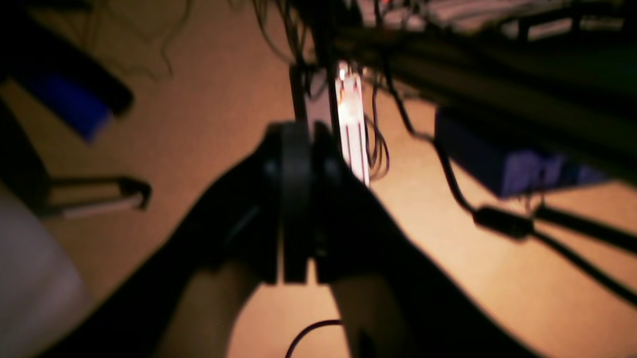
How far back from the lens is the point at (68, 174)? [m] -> 0.845 metres.
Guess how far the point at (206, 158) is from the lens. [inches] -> 35.1 inches.
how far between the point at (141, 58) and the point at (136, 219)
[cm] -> 39.9 centimetres.
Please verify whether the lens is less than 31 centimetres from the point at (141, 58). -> No.
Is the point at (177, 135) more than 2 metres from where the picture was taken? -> No.
